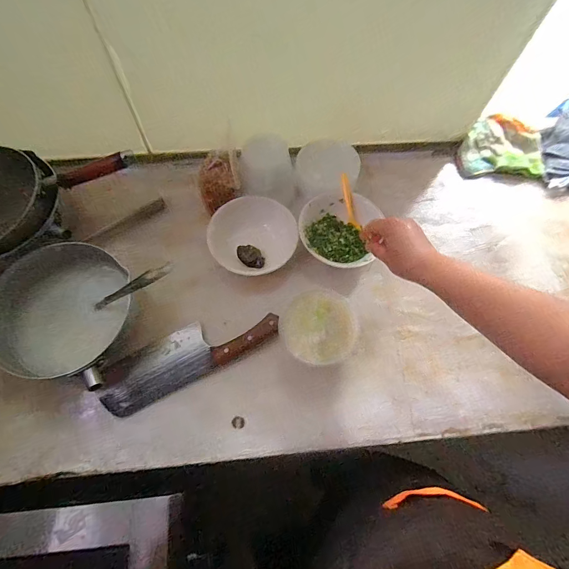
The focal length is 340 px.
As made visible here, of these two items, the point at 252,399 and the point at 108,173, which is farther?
the point at 108,173

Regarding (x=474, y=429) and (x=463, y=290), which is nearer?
(x=463, y=290)

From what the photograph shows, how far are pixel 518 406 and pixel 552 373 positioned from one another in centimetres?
22.0

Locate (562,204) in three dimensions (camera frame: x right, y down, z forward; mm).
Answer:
(527, -152, 645)

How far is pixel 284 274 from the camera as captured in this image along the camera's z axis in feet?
1.89

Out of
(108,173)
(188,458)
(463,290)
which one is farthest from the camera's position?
(108,173)

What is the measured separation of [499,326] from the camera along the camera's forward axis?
35.9cm

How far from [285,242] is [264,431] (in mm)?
294

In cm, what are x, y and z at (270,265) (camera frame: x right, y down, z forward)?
(-2.3, -3.1, 56.0)

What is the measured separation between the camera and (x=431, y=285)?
407 millimetres

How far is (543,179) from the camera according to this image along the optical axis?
2.154ft

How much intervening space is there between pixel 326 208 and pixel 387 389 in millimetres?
312

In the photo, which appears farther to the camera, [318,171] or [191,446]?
[318,171]

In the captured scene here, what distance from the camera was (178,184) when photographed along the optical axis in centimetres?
62.2

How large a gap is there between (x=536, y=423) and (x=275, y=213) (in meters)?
0.50

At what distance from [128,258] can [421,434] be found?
537 millimetres

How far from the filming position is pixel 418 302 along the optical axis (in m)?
0.56

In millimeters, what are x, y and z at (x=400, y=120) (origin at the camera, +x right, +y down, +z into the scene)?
(230, -328, 679)

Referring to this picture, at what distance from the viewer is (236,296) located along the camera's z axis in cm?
56.2

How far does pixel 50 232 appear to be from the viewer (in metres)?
0.53

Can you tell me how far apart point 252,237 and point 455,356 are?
0.38 meters

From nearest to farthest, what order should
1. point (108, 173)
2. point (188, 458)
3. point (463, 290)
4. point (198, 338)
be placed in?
point (463, 290) → point (188, 458) → point (198, 338) → point (108, 173)

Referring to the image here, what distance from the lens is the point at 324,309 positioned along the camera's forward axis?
481 mm
